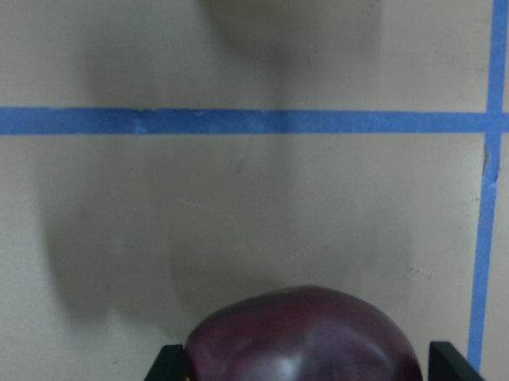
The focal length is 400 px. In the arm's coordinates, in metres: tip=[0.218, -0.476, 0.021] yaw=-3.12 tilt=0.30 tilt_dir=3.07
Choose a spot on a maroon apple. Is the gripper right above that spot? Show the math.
Maroon apple: pixel (306, 349)
Where the gripper would land: (304, 351)
Gap right in the image: about -0.006 m
Gap up in the image: about 0.011 m
Image right, in the arm's axes = (cos(yaw), sin(yaw)) = (cos(-3.12), sin(-3.12)) = (-1.000, -0.022)
Image up, in the arm's axes = (-sin(yaw), cos(yaw)) = (0.022, -1.000)
Move = gap right * image right + gap up * image up = -0.006 * (-1.000, -0.022) + 0.011 * (0.022, -1.000) = (0.006, -0.011) m
Goal = tip + move = (0.218, -0.476) + (0.006, -0.011) = (0.224, -0.487) m
Distance to move = sqrt(0.006^2 + (-0.011)^2) = 0.013 m
Lined up (within 0.02 m)? 0.013 < 0.02, so yes
